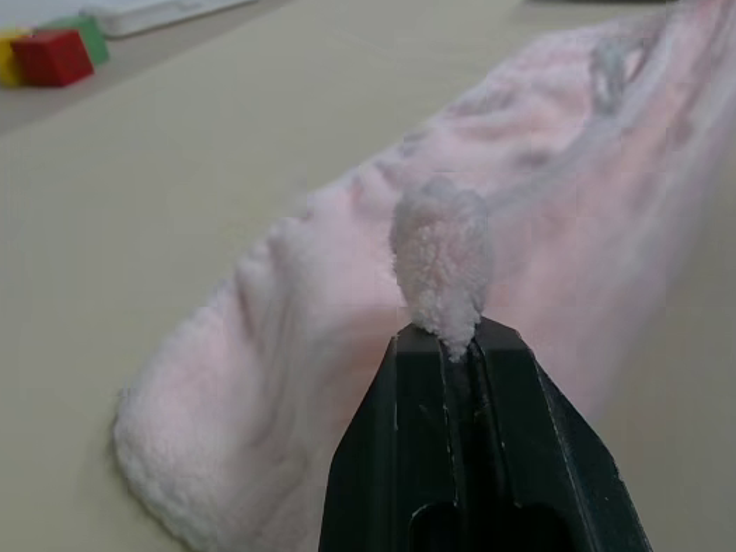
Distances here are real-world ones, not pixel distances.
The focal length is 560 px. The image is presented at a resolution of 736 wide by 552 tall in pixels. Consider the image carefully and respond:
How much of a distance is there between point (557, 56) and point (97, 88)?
37.4 cm

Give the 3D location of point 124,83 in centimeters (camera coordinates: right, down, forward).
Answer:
(-20.9, -16.6, 48.4)

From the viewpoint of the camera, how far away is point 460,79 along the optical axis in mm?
383

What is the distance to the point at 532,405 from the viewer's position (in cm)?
6.7

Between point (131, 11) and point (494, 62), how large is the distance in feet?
1.417

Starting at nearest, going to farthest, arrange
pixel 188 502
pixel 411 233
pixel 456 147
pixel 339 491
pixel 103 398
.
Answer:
pixel 339 491 → pixel 411 233 → pixel 188 502 → pixel 103 398 → pixel 456 147

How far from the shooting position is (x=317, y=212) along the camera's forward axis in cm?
22.8

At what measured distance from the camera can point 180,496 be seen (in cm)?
13.7

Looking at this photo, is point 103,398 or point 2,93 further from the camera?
point 2,93

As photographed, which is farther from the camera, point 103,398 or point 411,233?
point 103,398

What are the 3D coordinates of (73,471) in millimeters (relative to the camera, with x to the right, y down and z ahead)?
(-83, 55, 157)

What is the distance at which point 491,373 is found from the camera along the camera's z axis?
0.234 feet

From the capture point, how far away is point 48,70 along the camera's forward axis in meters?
0.494

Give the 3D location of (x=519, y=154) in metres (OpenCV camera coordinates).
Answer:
(0.069, -0.056, 0.251)

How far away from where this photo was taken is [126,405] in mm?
168

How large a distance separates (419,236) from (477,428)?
3.4 centimetres

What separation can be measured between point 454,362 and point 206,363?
110 millimetres

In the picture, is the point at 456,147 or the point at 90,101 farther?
the point at 90,101

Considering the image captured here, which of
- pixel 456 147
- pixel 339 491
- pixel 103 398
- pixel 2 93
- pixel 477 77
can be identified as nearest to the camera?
pixel 339 491

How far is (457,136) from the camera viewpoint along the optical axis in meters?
0.276

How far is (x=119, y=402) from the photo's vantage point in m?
0.175

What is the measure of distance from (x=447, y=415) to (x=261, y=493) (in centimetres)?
8.1

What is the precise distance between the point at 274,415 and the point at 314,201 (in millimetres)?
114
